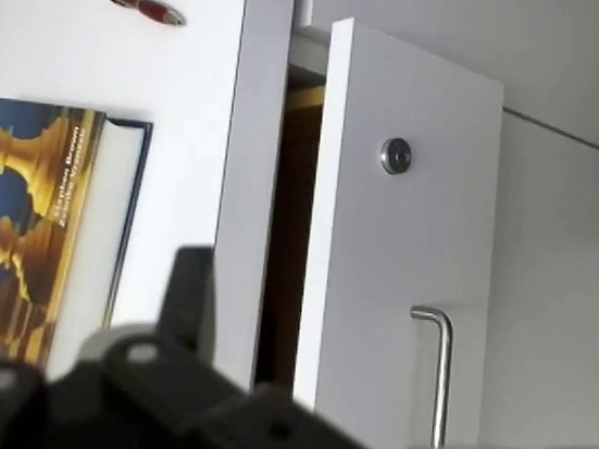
Prompt: Estimate how far from the lens the point at <310, 329> is.
Response: About 46.0 cm from the camera.

Prompt: Estimate how far from the lens the round lock at pixel <395, 156> is.
Response: About 49.3 cm from the camera.

Prompt: Estimate how far from the lens the point at <182, 141> is.
Response: About 50.0 cm from the camera.

Prompt: Estimate how far from the lens the point at <597, 164> is.
Response: About 78.6 cm from the camera.

Prompt: Estimate how far from the lens the point at <462, 146> is.
Response: About 55.1 cm from the camera.

Prompt: Estimate how far from the lens the point at <75, 227> is.
Response: About 50.9 cm from the camera.

